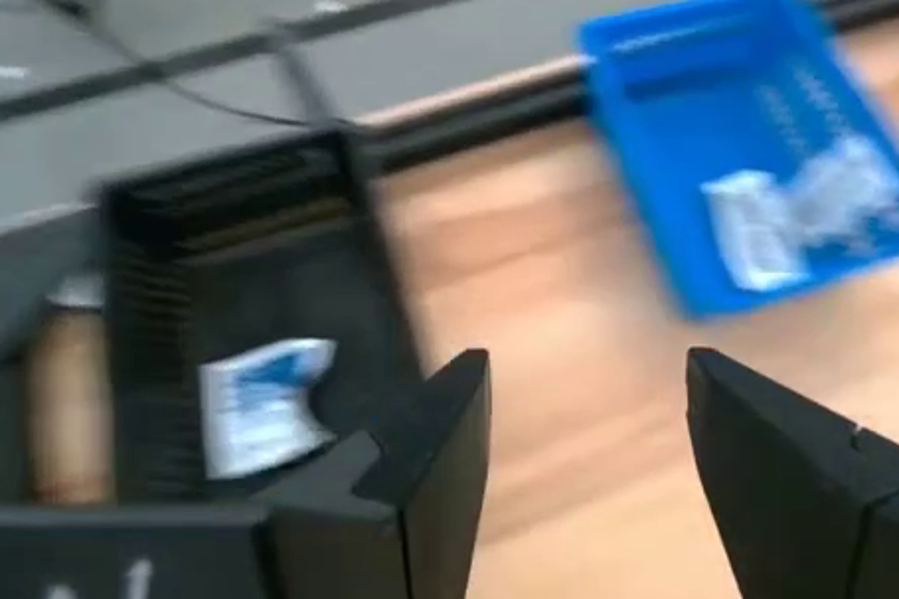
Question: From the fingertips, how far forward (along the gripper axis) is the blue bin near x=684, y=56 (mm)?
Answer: 247 millimetres

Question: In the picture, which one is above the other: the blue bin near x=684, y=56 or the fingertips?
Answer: The blue bin near x=684, y=56

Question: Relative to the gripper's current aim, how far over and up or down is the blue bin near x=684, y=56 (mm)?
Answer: Right by 65 millimetres, then up by 47 millimetres

